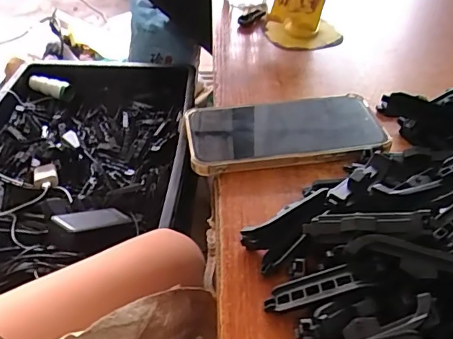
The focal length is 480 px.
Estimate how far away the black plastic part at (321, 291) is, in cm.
28.2
